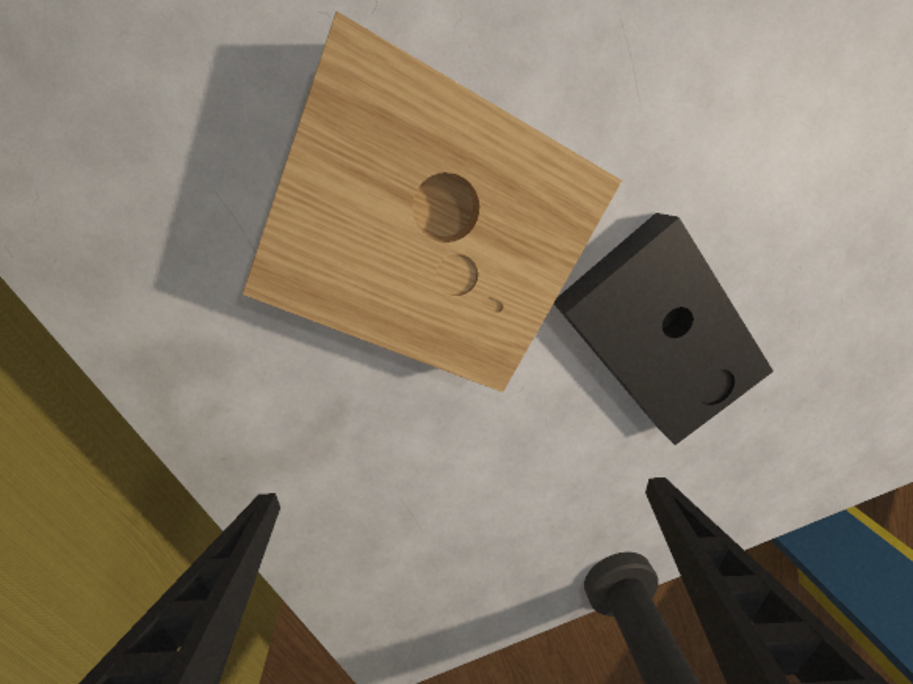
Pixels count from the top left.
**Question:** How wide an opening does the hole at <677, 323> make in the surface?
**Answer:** Approximately 0.030 meters.

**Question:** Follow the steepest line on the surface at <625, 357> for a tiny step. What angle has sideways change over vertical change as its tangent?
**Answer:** Approximately 90 degrees.

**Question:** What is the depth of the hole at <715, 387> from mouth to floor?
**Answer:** Approximately 0.005 meters.

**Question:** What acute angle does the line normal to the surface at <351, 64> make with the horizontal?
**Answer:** Approximately 90 degrees.

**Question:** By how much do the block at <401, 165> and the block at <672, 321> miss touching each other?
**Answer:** Approximately 0.030 meters.

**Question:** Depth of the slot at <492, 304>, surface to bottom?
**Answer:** Approximately 0.003 meters.

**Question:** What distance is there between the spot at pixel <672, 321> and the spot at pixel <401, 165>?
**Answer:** Approximately 0.288 meters.

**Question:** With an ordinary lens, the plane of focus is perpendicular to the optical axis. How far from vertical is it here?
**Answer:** Approximately 66 degrees.

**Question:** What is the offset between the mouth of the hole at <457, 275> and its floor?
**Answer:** Approximately 0.005 meters.

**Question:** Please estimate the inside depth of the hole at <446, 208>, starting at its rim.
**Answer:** Approximately 0.027 meters.

